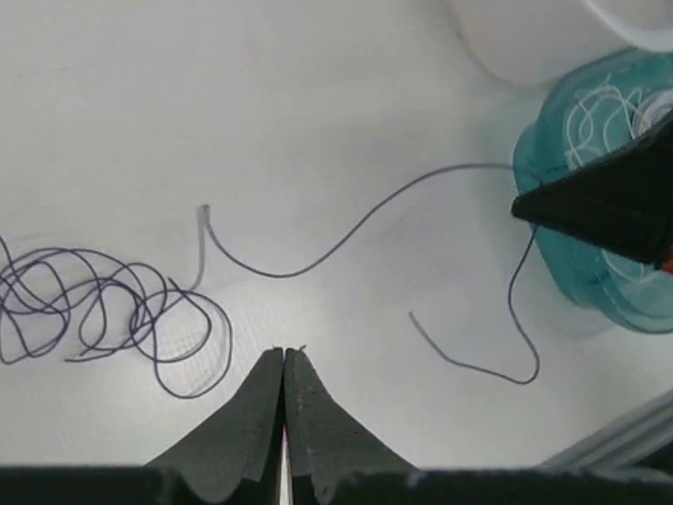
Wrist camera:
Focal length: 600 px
depth from camera for point (492,204)
[m]

About 0.587 m

Is point (230,213) less than 0.24 m away from where the picture was taken? Yes or no?

No

How far away does point (592,457) sit from the point where this was shot? [m]

About 0.589 m

Does point (285,154) or point (191,386) sit farther from the camera?

Point (285,154)

